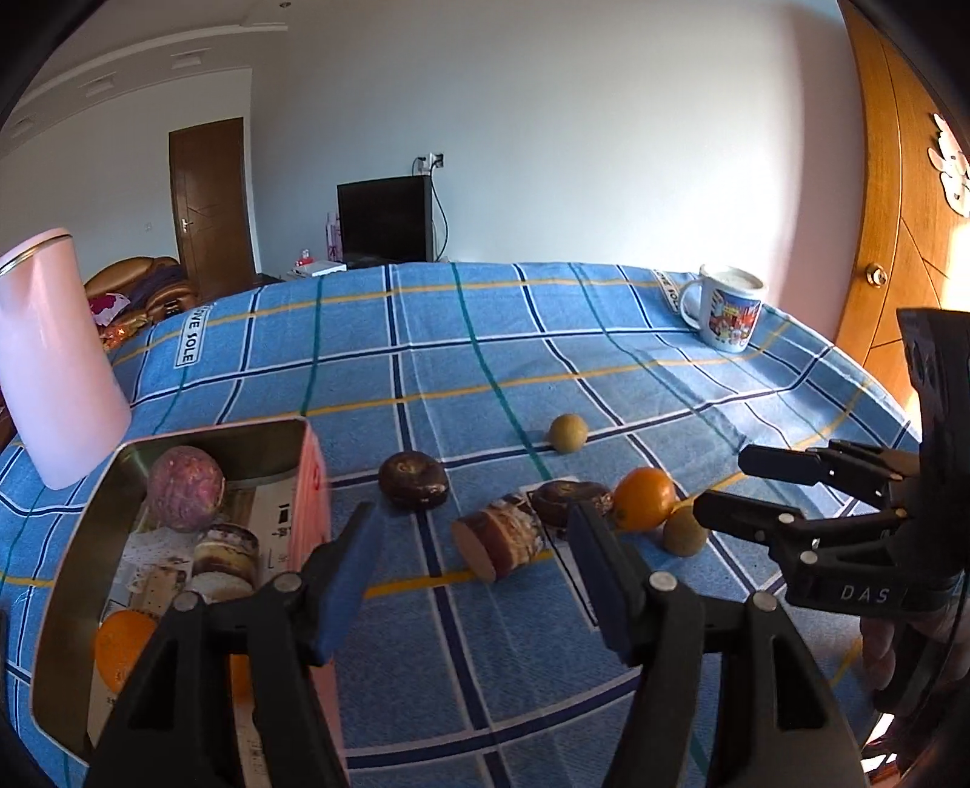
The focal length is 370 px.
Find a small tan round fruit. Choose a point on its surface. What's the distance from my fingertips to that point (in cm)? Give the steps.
Where the fingertips would meet: pixel (474, 511), depth ≈ 13.1 cm
Small tan round fruit: pixel (567, 430), depth ≈ 23.4 cm
Ahead = object depth − fingertip depth = 23.4 − 13.1 = 10.3 cm
Right of the fingertips ≈ 6.0 cm
Down from the fingertips ≈ -2.5 cm
Total distance = √(ahead² + right² + down²) = √(10.3² + 6.0² + (-2.5)²) = 12.2 cm
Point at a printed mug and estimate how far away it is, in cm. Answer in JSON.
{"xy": [732, 294], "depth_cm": 35.0}
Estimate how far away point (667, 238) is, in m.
0.993
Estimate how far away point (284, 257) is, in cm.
302.2
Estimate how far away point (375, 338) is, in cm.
35.0
